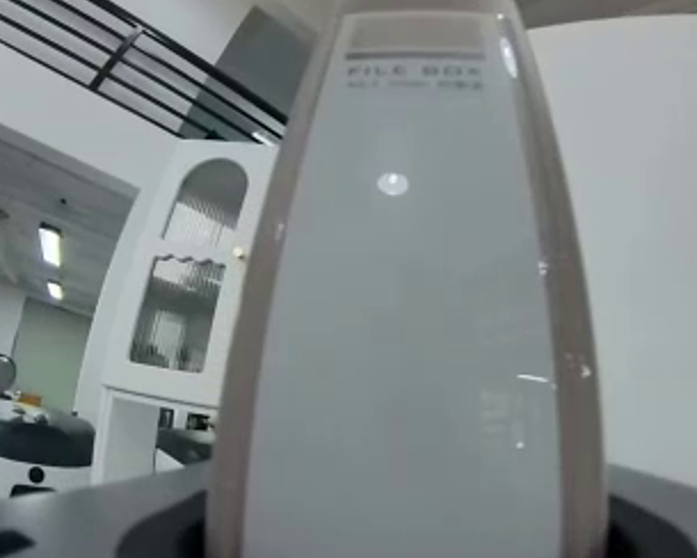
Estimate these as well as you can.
(1) in the picture how much farther away point column 126, row 316 is than point column 446, row 140
Solution: Point column 126, row 316 is 25.5 inches farther back.
(2) does point column 483, row 174 sit closer to the lens than point column 277, row 30 does
Write 1 for yes and 0 for no.
Solution: 1
(3) Looking at this photo, what's the depth of point column 666, row 415?
Solution: Looks like 22.2 inches.
(4) From this vantage point, how far off is point column 515, row 149?
Solution: Close to 2.9 inches.
(5) Depth to point column 444, row 113, please.
Solution: Roughly 3.2 inches.
